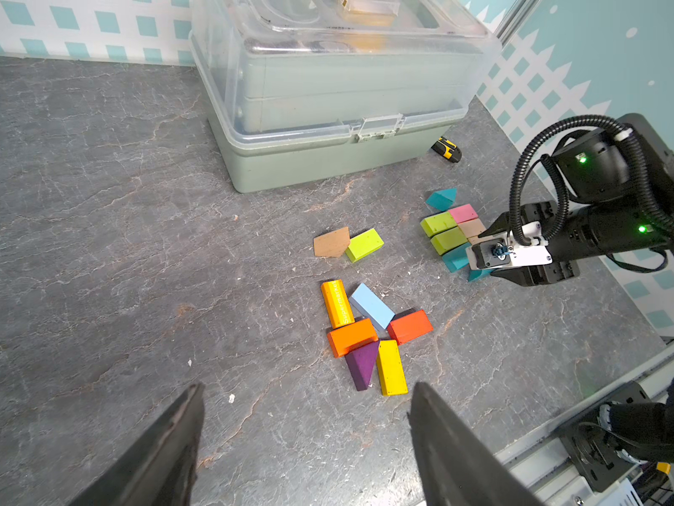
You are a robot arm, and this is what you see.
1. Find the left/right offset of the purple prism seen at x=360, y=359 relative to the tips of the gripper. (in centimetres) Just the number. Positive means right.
6.4
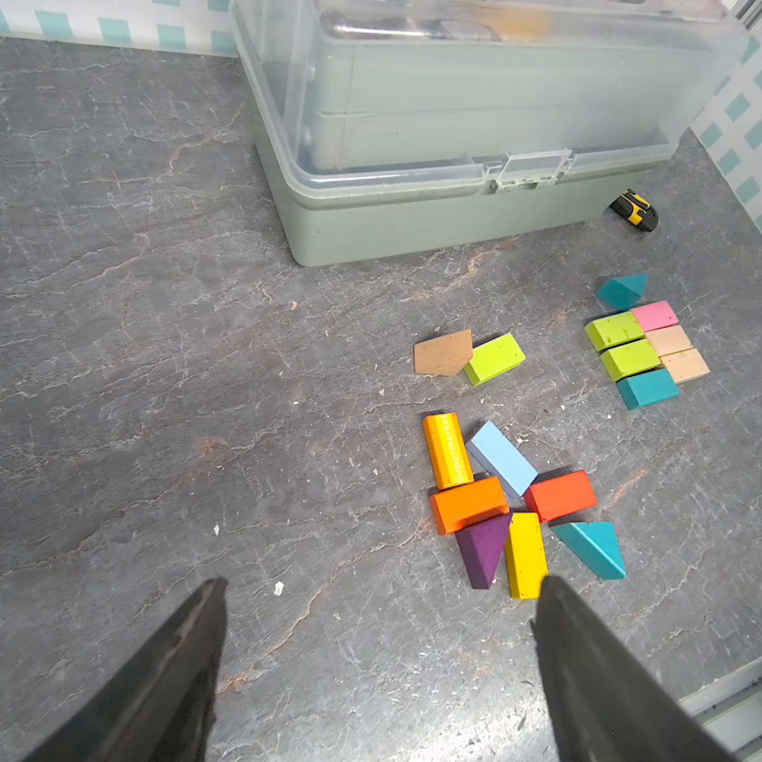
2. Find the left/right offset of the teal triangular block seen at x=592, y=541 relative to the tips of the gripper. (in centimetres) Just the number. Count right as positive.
17.1
